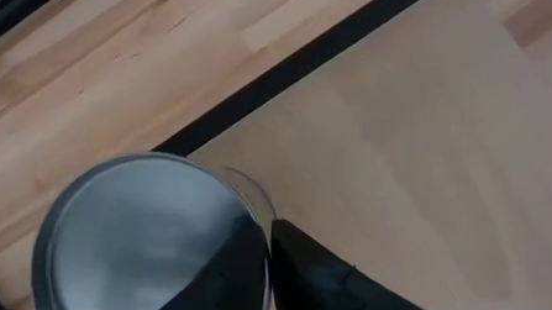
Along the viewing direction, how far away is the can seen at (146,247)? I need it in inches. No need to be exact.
4
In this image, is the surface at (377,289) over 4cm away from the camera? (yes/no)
Yes
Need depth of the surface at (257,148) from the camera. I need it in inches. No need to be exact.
8
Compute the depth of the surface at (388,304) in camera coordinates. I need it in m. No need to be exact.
0.06
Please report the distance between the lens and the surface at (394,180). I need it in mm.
200
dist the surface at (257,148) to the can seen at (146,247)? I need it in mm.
99
